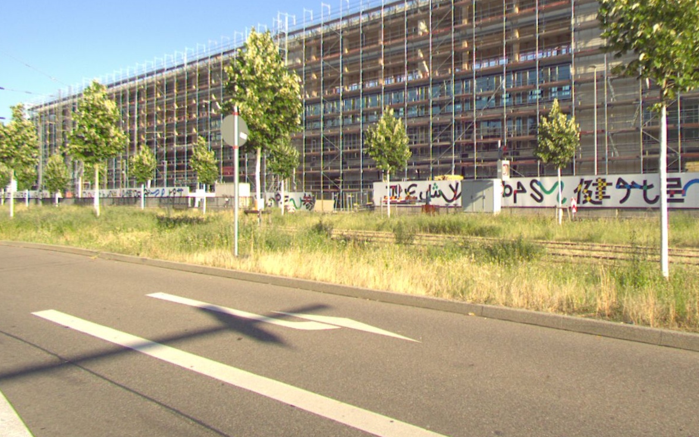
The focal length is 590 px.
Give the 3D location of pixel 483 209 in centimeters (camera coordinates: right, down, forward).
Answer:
(699, -42, 3032)

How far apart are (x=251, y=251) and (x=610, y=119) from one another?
3828cm

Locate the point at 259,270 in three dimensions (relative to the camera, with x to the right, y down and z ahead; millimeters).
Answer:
(-1469, 829, 10210)

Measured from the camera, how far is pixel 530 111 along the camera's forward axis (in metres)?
48.3

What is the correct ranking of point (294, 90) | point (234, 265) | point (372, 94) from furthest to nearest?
point (372, 94) > point (294, 90) > point (234, 265)

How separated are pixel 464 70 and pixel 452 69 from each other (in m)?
7.75

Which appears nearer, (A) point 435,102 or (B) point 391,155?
(B) point 391,155

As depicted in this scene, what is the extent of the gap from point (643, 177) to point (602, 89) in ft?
38.6

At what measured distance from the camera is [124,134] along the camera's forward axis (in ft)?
74.4

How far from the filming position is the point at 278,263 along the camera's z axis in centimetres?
1039

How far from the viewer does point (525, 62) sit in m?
46.4

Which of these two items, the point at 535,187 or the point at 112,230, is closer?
the point at 112,230

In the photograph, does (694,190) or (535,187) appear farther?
(535,187)

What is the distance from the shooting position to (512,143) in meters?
49.2

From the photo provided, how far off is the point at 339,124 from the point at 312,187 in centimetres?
1197

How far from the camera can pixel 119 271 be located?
11929 millimetres

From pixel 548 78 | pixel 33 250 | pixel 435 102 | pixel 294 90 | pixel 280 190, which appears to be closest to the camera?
pixel 294 90

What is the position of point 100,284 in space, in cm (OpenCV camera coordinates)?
(-401, 104, 1026)

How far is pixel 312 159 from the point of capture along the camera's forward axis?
72.3 meters

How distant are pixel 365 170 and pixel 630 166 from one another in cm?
2797

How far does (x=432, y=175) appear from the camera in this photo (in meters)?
56.0

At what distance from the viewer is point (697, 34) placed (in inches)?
295

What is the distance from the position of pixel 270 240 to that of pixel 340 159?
51.9 m
